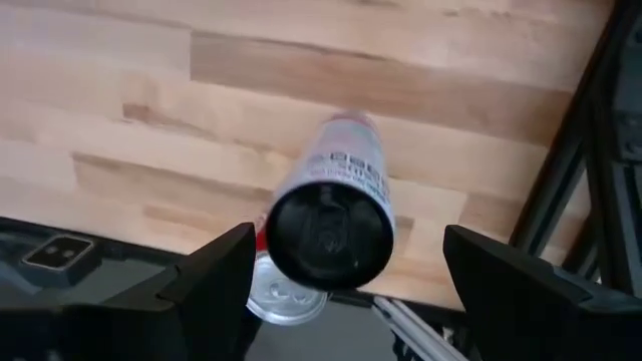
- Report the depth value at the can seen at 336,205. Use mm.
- around 134 mm
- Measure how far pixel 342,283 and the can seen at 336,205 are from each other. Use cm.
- around 3.7 cm
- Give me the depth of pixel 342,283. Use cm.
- around 14.4 cm
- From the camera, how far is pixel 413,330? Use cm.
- around 30.6 cm
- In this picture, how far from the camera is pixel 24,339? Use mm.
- around 35 mm
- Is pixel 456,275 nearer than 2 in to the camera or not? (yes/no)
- no
